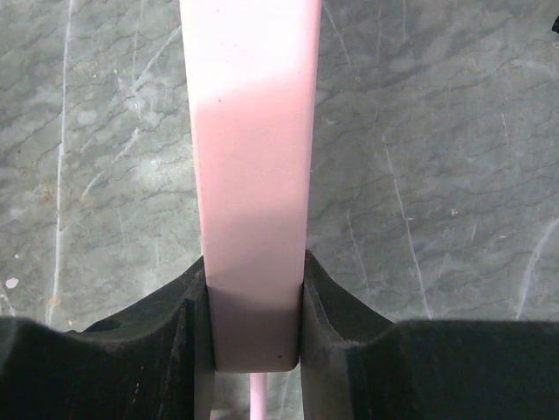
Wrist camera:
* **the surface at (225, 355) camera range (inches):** 5
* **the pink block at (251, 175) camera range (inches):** 4
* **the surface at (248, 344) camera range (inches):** 5
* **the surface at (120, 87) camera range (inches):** 7
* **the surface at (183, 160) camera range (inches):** 7
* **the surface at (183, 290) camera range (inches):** 4
